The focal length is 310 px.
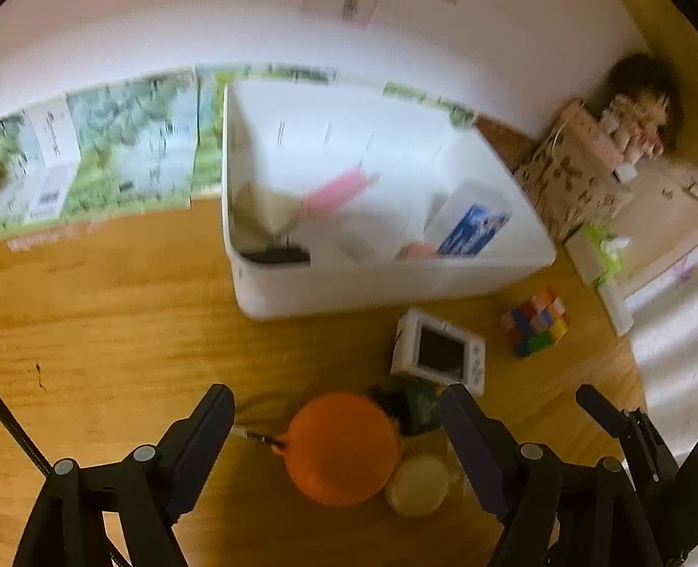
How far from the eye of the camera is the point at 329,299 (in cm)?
22.5

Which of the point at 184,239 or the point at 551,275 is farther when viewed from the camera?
the point at 551,275

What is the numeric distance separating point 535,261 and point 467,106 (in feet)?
0.814

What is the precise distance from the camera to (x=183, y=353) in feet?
0.662

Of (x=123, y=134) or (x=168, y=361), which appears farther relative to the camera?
(x=123, y=134)

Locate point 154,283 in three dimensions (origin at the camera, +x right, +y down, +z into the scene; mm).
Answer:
(-158, -2, 219)

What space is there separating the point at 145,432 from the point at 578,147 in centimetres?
62.4

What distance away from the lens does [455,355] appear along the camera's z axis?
247mm

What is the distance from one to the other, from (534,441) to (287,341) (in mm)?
275

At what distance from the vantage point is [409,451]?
0.218 meters

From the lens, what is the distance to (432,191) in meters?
0.393

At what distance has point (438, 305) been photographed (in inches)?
11.77

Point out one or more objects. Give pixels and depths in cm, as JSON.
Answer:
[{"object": "orange round case", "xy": [341, 448], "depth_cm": 16.4}, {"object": "dark screen", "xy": [440, 354], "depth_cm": 24.1}, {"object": "white bin", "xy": [384, 280], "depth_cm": 21.6}, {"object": "blue-and-white box", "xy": [476, 229], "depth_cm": 28.7}, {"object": "cream round lid", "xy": [415, 484], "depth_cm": 19.0}]

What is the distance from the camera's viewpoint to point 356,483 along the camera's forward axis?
0.521 feet

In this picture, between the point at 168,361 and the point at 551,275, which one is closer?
the point at 168,361

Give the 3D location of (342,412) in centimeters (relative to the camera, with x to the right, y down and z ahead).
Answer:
(-0.3, 7.6, 17.5)

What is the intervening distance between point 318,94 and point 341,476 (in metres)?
0.357

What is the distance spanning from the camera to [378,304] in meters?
0.263
